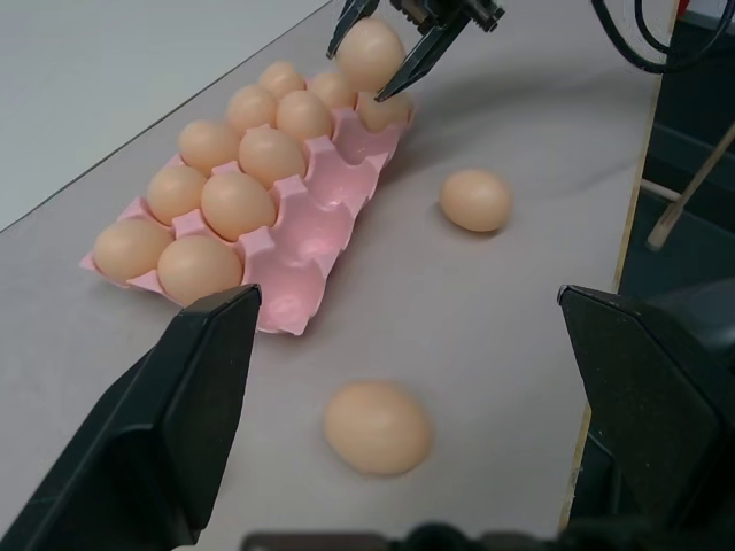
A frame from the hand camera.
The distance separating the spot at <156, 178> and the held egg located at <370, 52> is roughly 145 millimetres.
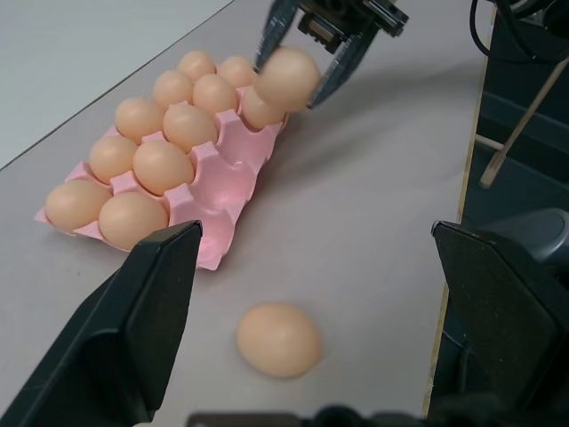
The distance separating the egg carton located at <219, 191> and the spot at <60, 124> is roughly 201 millimetres.
